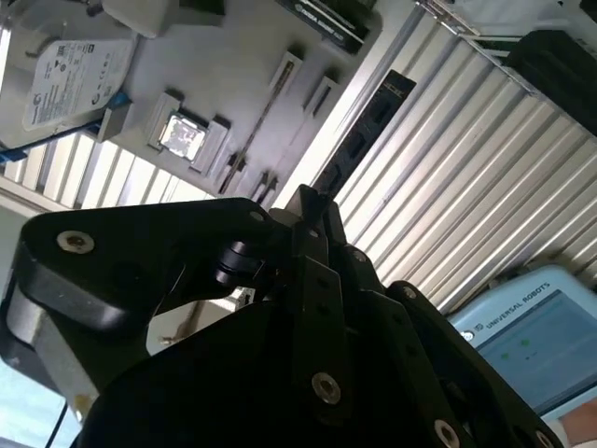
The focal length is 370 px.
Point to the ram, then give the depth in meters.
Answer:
[368,126], 0.139 meters

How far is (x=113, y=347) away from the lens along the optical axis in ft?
0.220

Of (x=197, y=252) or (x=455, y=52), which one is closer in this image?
(x=197, y=252)

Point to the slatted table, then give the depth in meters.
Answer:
[485,159], 0.354 meters

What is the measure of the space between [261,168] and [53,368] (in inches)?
11.81

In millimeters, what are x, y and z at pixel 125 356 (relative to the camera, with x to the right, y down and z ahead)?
(-31, 24, 67)

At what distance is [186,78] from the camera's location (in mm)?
320

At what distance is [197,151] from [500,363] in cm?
42.1

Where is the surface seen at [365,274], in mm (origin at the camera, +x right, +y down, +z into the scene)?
(21, 16, 114)

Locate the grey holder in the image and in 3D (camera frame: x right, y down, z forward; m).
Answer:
[211, 146], at (-0.080, -0.071, 0.339)

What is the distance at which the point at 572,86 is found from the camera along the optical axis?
187 millimetres

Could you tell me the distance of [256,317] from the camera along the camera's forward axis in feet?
0.269

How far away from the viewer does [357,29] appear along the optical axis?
9.50 inches

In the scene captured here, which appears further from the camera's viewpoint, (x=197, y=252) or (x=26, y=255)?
(x=197, y=252)

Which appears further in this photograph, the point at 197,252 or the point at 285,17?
the point at 285,17

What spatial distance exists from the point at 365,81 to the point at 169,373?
313 millimetres

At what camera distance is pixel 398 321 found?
90 millimetres

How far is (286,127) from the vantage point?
1.110 feet

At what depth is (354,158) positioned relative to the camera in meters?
0.143
